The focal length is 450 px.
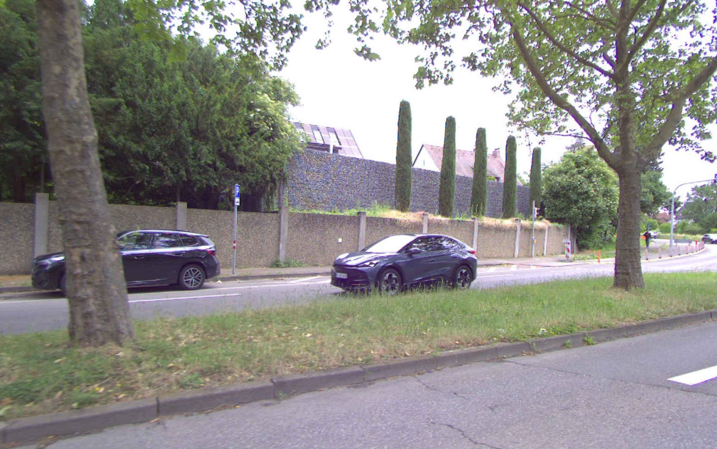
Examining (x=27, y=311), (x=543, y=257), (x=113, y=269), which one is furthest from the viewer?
(x=543, y=257)

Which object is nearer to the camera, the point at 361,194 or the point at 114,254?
the point at 114,254

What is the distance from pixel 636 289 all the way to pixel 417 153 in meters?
54.1

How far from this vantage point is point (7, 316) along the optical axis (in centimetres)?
747

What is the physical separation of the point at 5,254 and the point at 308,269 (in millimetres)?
9223

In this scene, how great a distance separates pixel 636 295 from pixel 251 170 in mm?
13106

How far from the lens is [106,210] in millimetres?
4625

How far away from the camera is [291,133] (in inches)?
844

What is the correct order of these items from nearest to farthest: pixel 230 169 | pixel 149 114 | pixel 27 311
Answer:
pixel 27 311, pixel 149 114, pixel 230 169

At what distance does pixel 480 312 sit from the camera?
6.93 meters

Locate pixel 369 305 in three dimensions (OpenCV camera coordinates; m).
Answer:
(0.20, 1.36, 7.83)

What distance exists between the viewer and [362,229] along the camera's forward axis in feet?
67.2

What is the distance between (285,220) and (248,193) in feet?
8.21

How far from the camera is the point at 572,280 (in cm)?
1157

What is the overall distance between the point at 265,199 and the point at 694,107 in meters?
14.8

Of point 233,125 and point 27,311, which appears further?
point 233,125

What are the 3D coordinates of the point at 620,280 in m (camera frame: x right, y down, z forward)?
(6.25, 1.28, 10.72)

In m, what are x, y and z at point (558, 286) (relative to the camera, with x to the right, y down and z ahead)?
(4.84, 1.45, 10.88)

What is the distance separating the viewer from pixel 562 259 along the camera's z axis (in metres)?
26.0

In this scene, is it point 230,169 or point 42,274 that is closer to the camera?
point 42,274

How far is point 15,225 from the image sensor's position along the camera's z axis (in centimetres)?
1290

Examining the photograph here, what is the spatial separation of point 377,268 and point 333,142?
1691 inches

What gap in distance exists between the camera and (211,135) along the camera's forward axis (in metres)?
16.4
